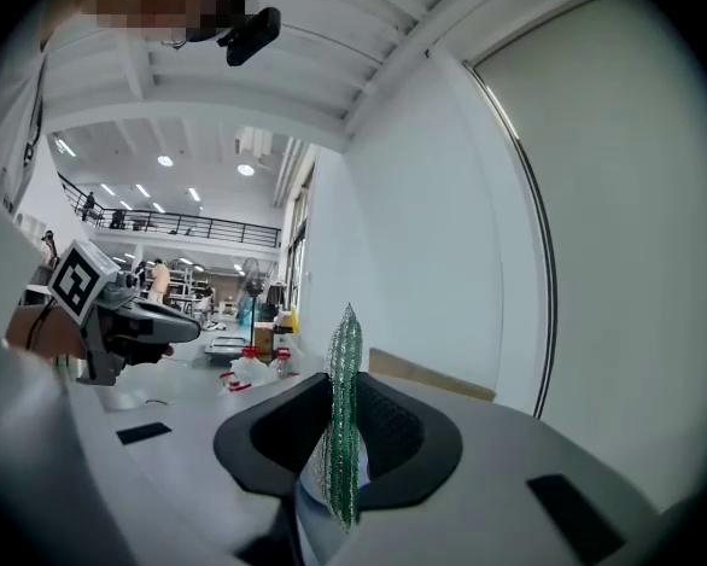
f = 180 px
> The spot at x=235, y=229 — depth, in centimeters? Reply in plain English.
From the viewpoint of this photo, the spot at x=235, y=229 is 538.7 centimeters away.
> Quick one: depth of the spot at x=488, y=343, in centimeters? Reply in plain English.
The range from the camera to the spot at x=488, y=343 is 43.0 centimeters.
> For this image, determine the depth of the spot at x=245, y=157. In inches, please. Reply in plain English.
The spot at x=245, y=157 lies at roughly 158.2 inches from the camera.
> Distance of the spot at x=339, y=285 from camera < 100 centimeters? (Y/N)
N
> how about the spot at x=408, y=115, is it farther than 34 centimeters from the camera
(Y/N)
Y
